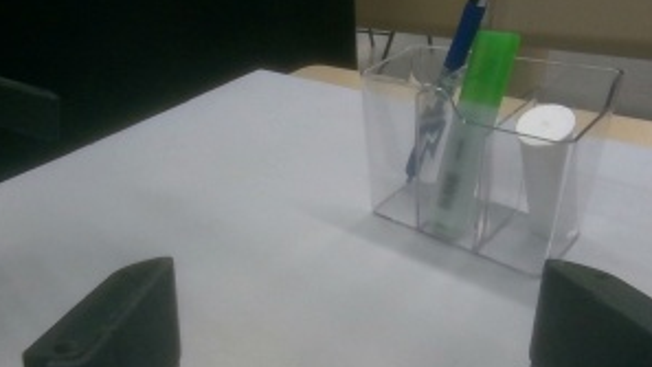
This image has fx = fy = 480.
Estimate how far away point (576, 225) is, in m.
0.283
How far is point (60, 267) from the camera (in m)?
0.345
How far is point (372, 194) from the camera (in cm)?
33.7
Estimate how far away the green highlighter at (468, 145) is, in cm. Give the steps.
Actual size ≈ 12.2 cm
Endpoints: (447, 239), (495, 31)
Size in the image = √((495 − 447)² + (239 − 31)²) = 213 px
Depth = focal length × actual size ÷ size in the image = 480 × 12.2 ÷ 213 = 27.5 cm
